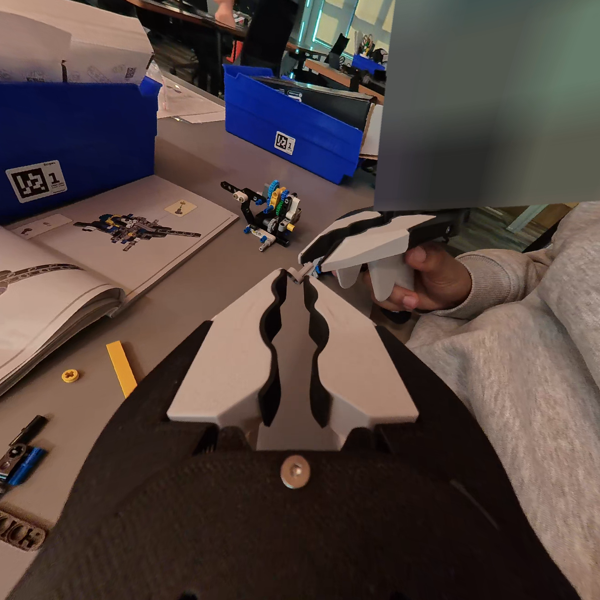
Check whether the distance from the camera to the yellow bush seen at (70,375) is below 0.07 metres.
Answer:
No.
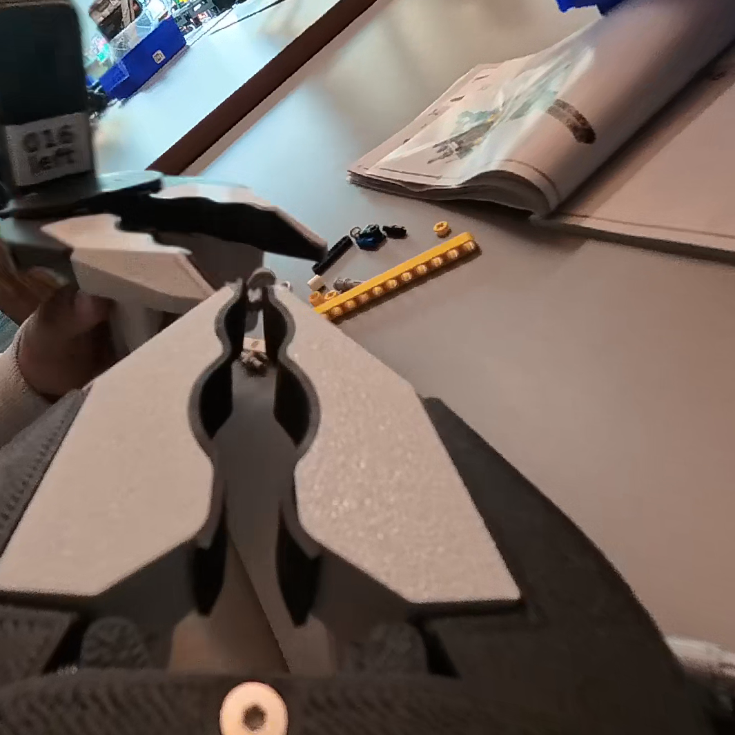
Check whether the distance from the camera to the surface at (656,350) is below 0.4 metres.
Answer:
Yes.
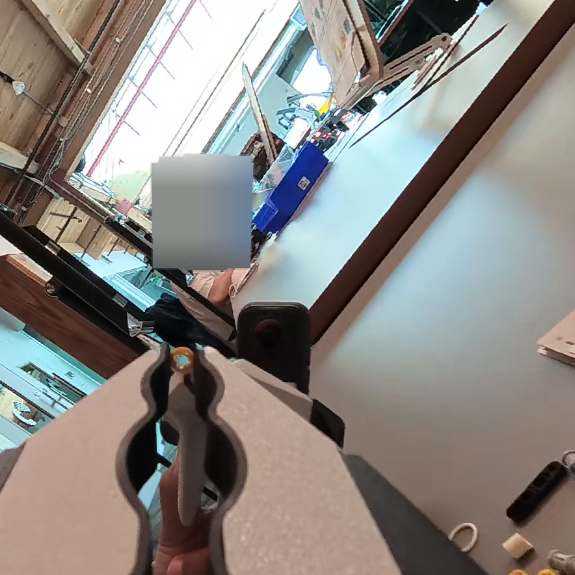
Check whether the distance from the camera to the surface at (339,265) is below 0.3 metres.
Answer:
No.
